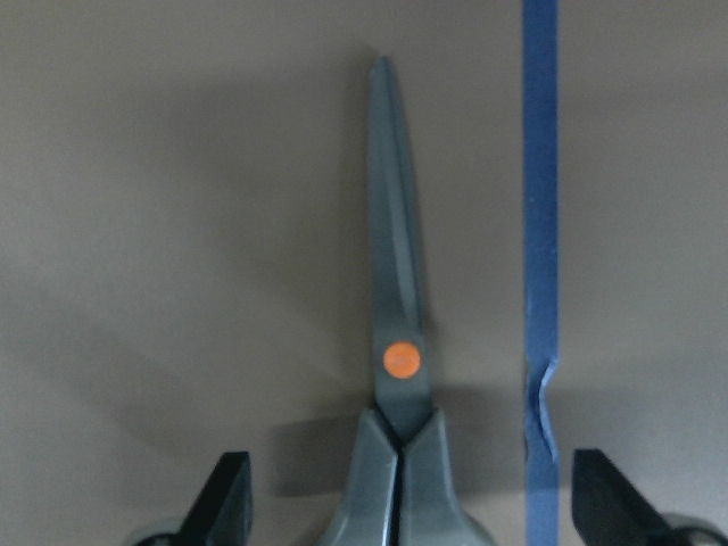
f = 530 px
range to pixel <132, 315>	0.15 m
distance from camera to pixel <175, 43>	0.14 m
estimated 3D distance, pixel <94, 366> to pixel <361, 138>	0.10 m
